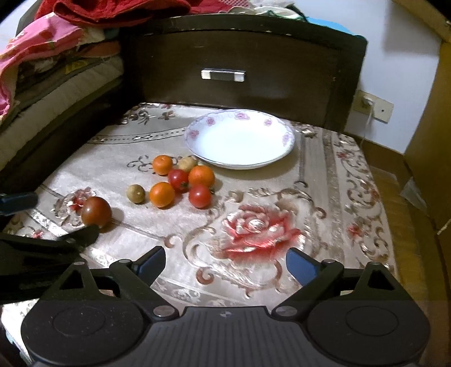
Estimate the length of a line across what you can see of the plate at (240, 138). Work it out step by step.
Actual span: about 17.4 cm
Opposite edges: (185, 139), (295, 139)
Span in pixels = 295 - 185 = 110 px
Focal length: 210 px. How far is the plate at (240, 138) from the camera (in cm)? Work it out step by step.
Distance from the camera = focal length * actual span / span in pixels = 210 * 17.4 / 110 = 33.2 cm
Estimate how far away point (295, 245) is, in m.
0.221
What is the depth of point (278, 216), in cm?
25.0
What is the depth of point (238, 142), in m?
0.353
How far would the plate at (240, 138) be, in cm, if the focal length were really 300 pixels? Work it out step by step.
Distance from the camera = focal length * actual span / span in pixels = 300 * 17.4 / 110 = 47.5 cm
